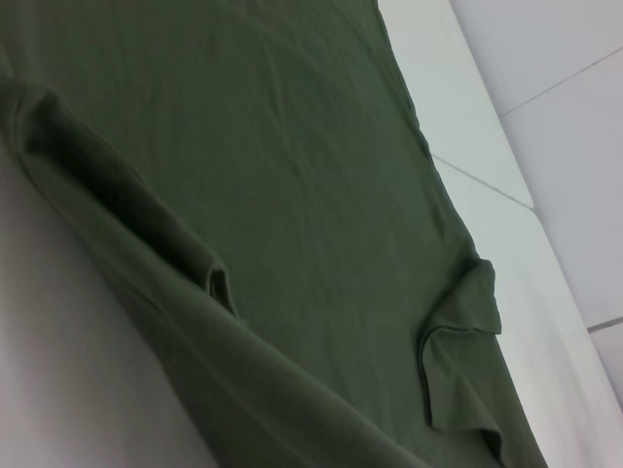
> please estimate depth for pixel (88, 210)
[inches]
9.8 inches.
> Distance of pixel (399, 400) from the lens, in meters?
0.383 meters.
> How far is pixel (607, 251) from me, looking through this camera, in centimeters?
86.5 centimeters.
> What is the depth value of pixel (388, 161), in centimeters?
53.5 centimeters.
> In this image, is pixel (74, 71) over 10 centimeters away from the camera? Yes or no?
Yes.
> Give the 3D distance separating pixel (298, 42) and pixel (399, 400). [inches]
11.6 inches.
